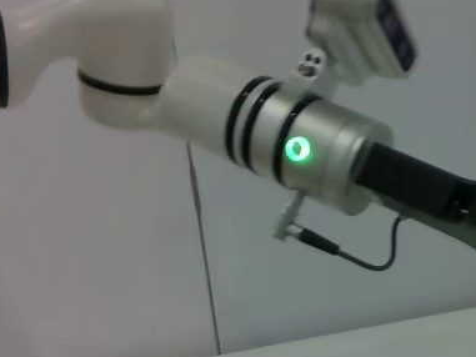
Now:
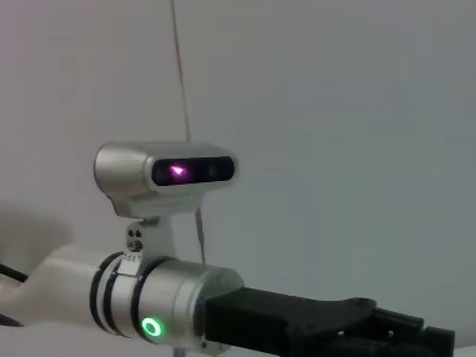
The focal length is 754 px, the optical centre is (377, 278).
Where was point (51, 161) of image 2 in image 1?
[44, 129]
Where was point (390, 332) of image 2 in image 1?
moved
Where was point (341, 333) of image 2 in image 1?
moved
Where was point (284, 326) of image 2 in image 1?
moved
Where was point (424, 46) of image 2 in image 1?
[416, 6]
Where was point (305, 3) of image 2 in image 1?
out of view
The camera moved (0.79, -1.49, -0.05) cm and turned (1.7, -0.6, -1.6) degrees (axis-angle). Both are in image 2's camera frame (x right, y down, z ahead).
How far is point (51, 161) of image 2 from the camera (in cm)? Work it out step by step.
Same point in image 1: (44, 129)
Lens distortion: too large to triangulate
Depth by eye ≈ 69.1 cm
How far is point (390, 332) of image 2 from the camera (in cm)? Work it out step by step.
Same point in image 1: it moved, so can't triangulate
Depth by eye ≈ 44.4 cm
